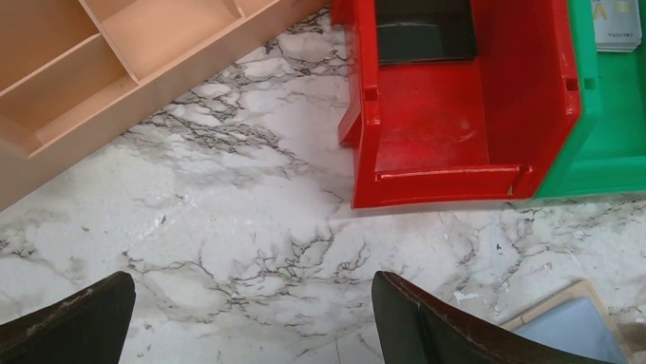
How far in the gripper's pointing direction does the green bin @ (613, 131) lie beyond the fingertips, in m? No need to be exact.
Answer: about 0.17 m
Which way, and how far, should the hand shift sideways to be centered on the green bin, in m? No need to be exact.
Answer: 0.26 m to the right
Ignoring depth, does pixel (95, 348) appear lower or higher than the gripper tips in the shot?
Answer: lower
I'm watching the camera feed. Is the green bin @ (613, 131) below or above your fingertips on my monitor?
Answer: above
